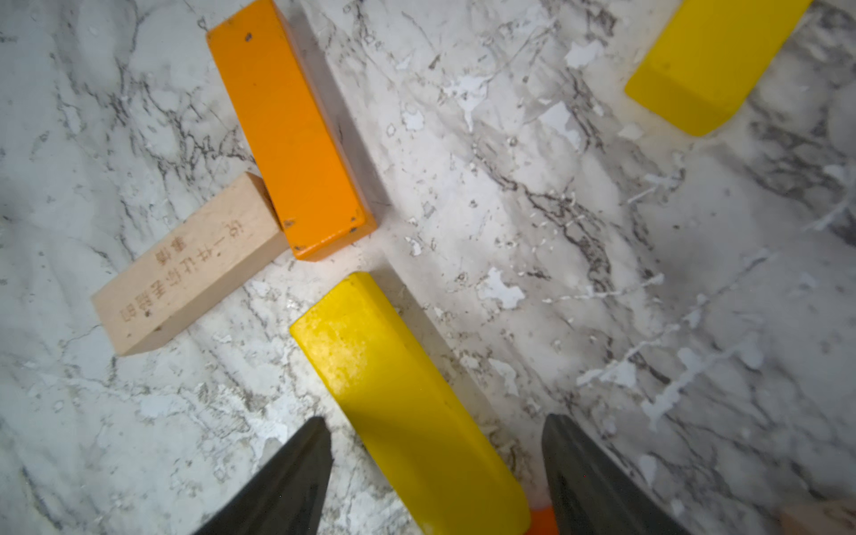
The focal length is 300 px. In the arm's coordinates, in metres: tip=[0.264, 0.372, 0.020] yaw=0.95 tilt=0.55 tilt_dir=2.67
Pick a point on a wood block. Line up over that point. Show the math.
Wood block: pixel (230, 238)
Going straight down, the gripper lands at: (431, 436)
Error right in the image ≈ -0.070 m
Error up in the image ≈ 0.059 m
Image right, in the arm's axes = (cos(yaw), sin(yaw)) = (cos(0.95), sin(0.95)) = (0.582, 0.813)
Image up, in the arm's axes = (-sin(yaw), cos(yaw)) = (-0.813, 0.582)
Move = error right * image right + error up * image up = -0.070 * (0.582, 0.813) + 0.059 * (-0.813, 0.582) = (-0.089, -0.023) m
Goal = tip + move = (0.264, 0.372) + (-0.089, -0.023) = (0.175, 0.349) m
Length of the move = sqrt((-0.089)^2 + (-0.023)^2) = 0.092 m
Lined up before moving (within 0.02 m)? 0.092 >= 0.02, so no
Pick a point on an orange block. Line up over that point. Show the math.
Orange block: pixel (319, 205)
Going straight down, the gripper lands at: (431, 436)
Error right in the image ≈ -0.039 m
Error up in the image ≈ 0.069 m
Image right, in the arm's axes = (cos(yaw), sin(yaw)) = (cos(0.95), sin(0.95)) = (0.582, 0.813)
Image up, in the arm's axes = (-sin(yaw), cos(yaw)) = (-0.813, 0.582)
Move = error right * image right + error up * image up = -0.039 * (0.582, 0.813) + 0.069 * (-0.813, 0.582) = (-0.079, 0.008) m
Goal = tip + move = (0.264, 0.372) + (-0.079, 0.008) = (0.185, 0.380) m
Length of the move = sqrt((-0.079)^2 + 0.008^2) = 0.079 m
Lined up before moving (within 0.02 m)? 0.079 >= 0.02, so no
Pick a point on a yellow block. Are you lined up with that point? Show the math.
Yellow block: pixel (453, 482)
Going straight down, the gripper lands at: (431, 436)
Error right in the image ≈ 0.007 m
Error up in the image ≈ -0.012 m
Image right, in the arm's axes = (cos(yaw), sin(yaw)) = (cos(0.95), sin(0.95)) = (0.582, 0.813)
Image up, in the arm's axes = (-sin(yaw), cos(yaw)) = (-0.813, 0.582)
Move = error right * image right + error up * image up = 0.007 * (0.582, 0.813) + (-0.012) * (-0.813, 0.582) = (0.014, -0.001) m
Goal = tip + move = (0.264, 0.372) + (0.014, -0.001) = (0.278, 0.371) m
Length of the move = sqrt(0.014^2 + (-0.001)^2) = 0.014 m
Lined up (within 0.02 m)? 0.014 < 0.02, so yes
